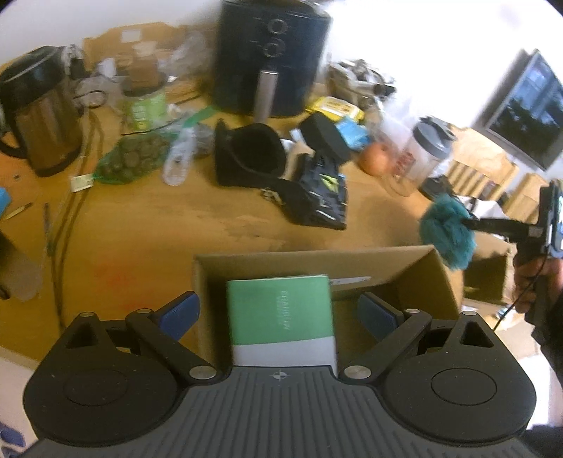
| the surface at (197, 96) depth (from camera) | 58.5 cm. |
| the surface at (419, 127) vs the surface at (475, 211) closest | The surface at (419, 127). |
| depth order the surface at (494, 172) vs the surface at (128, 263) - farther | The surface at (494, 172). |
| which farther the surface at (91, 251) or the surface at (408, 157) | The surface at (408, 157). |
